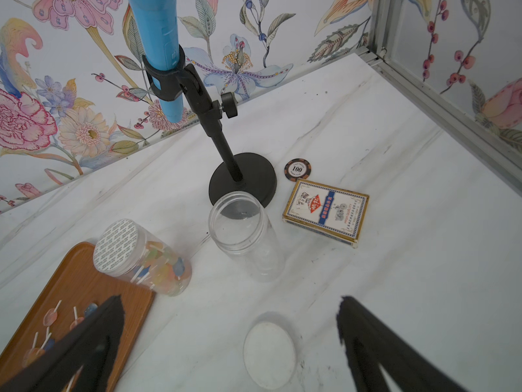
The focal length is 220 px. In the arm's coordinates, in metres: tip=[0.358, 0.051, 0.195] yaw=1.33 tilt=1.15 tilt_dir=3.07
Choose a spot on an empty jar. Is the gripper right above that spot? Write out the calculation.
Empty jar: at (246, 237)
Spot straight below the gripper: (290, 345)
Gap right in the image ≈ -0.010 m
Gap up in the image ≈ 0.063 m
Image right, in the arm's axes = (cos(yaw), sin(yaw)) = (cos(1.33), sin(1.33)) = (0.238, 0.971)
Image up, in the arm's axes = (-sin(yaw), cos(yaw)) = (-0.971, 0.238)
Move = gap right × image right + gap up × image up = -0.010 × (0.238, 0.971) + 0.063 × (-0.971, 0.238) = (-0.064, 0.005) m
Goal = tip + move = (0.358, 0.051) + (-0.064, 0.005) = (0.294, 0.056) m
Length of the move = √((-0.064)² + 0.005²) = 0.064 m
Lined up (within 0.02 m)? 0.064 ≥ 0.02, so no
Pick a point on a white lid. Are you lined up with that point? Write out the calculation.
White lid: at (268, 349)
Spot straight below the gripper: (290, 345)
Gap right in the image ≈ -0.023 m
Gap up in the image ≈ -0.003 m
Image right, in the arm's axes = (cos(yaw), sin(yaw)) = (cos(1.33), sin(1.33)) = (0.238, 0.971)
Image up, in the arm's axes = (-sin(yaw), cos(yaw)) = (-0.971, 0.238)
Move = gap right × image right + gap up × image up = -0.023 × (0.238, 0.971) + (-0.003) × (-0.971, 0.238) = (-0.003, -0.023) m
Goal = tip + move = (0.358, 0.051) + (-0.003, -0.023) = (0.355, 0.028) m
Length of the move = √((-0.003)² + (-0.023)²) = 0.023 m
Lined up (within 0.02 m)? 0.023 ≥ 0.02, so no
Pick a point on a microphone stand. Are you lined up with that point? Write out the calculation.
Microphone stand: at (241, 179)
Spot straight below the gripper: (290, 345)
Gap right in the image ≈ -0.043 m
Gap up in the image ≈ 0.199 m
Image right, in the arm's axes = (cos(yaw), sin(yaw)) = (cos(1.33), sin(1.33)) = (0.238, 0.971)
Image up, in the arm's axes = (-sin(yaw), cos(yaw)) = (-0.971, 0.238)
Move = gap right × image right + gap up × image up = -0.043 × (0.238, 0.971) + 0.199 × (-0.971, 0.238) = (-0.203, 0.006) m
Goal = tip + move = (0.358, 0.051) + (-0.203, 0.006) = (0.155, 0.057) m
Length of the move = √((-0.203)² + 0.006²) = 0.203 m
Lined up (within 0.02 m)? 0.203 ≥ 0.02, so no
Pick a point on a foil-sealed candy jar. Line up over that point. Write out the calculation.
Foil-sealed candy jar: at (142, 258)
Spot straight below the gripper: (290, 345)
Gap right in the image ≈ -0.127 m
Gap up in the image ≈ 0.066 m
Image right, in the arm's axes = (cos(yaw), sin(yaw)) = (cos(1.33), sin(1.33)) = (0.238, 0.971)
Image up, in the arm's axes = (-sin(yaw), cos(yaw)) = (-0.971, 0.238)
Move = gap right × image right + gap up × image up = -0.127 × (0.238, 0.971) + 0.066 × (-0.971, 0.238) = (-0.094, -0.108) m
Goal = tip + move = (0.358, 0.051) + (-0.094, -0.108) = (0.264, -0.057) m
Length of the move = √((-0.094)² + (-0.108)²) = 0.143 m
Lined up before moving (within 0.02 m)? 0.143 ≥ 0.02, so no
